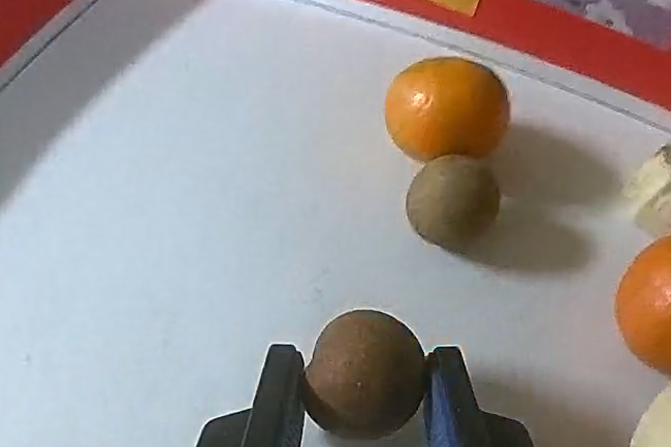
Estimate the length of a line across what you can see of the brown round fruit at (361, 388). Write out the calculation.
True size ≈ 2.4 cm
Endpoints: (344, 436), (389, 315)
Size in the image = sqrt((389 - 344)^2 + (436 - 315)^2) = 129 px
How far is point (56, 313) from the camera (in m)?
0.139
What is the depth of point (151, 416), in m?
0.128
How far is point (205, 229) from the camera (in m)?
0.157
